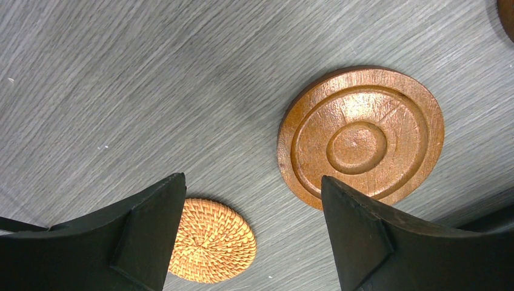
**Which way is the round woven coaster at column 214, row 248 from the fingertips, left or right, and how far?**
Something like 3.4 cm to the left.

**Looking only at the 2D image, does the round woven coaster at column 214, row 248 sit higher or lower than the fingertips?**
In the 2D image, the round woven coaster at column 214, row 248 appears lower than the fingertips.

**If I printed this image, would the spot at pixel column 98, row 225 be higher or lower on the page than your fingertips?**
In the image, the spot at pixel column 98, row 225 appears lower than the fingertips.

